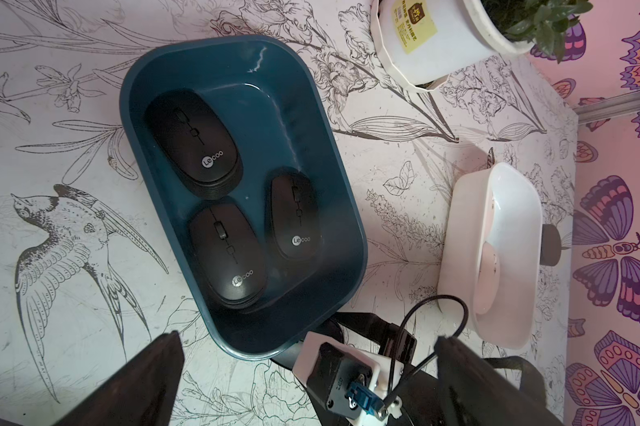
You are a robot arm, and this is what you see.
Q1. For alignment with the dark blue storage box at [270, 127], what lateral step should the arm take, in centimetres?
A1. For the fingers to line up with the dark blue storage box at [270, 127], the hand should shift 4.4 centimetres left.

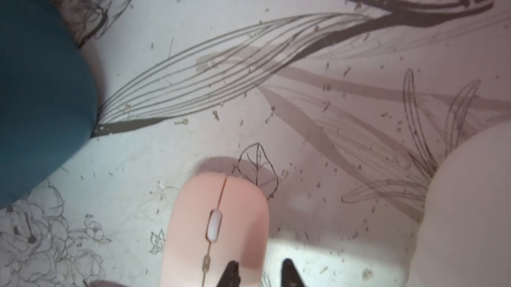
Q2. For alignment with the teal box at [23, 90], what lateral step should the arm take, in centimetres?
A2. For the fingers to line up with the teal box at [23, 90], the hand should shift 11.4 centimetres left.

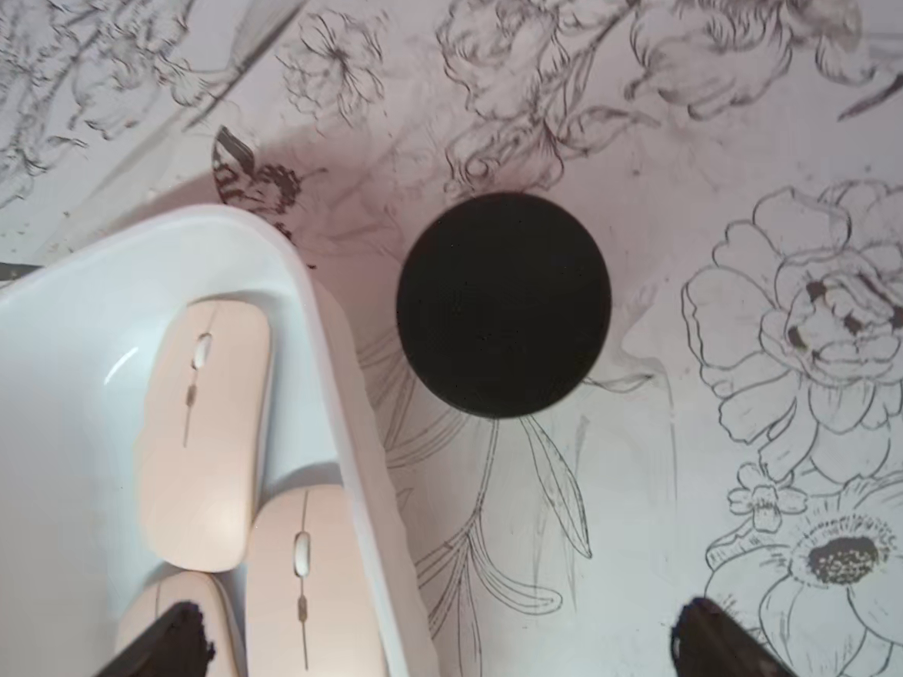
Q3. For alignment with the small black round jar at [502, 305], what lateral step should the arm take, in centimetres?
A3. For the fingers to line up with the small black round jar at [502, 305], the hand should shift 1.9 centimetres right.

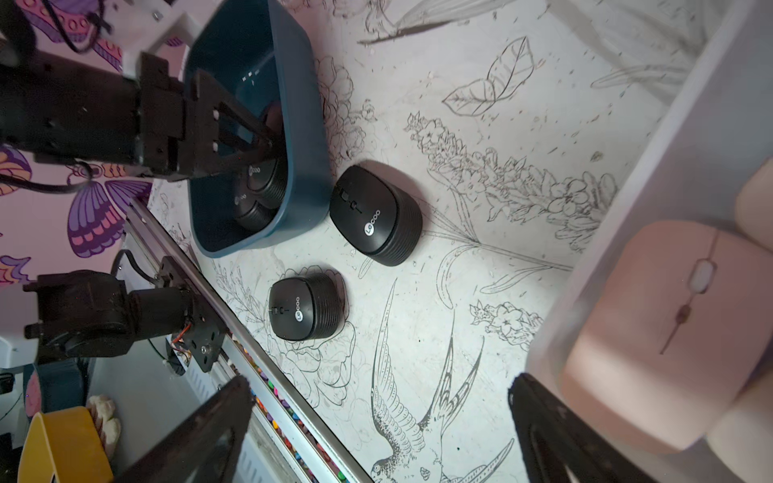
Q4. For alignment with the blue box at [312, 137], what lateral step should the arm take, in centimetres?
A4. For the fingers to line up with the blue box at [312, 137], the hand should shift 6.4 centimetres left.

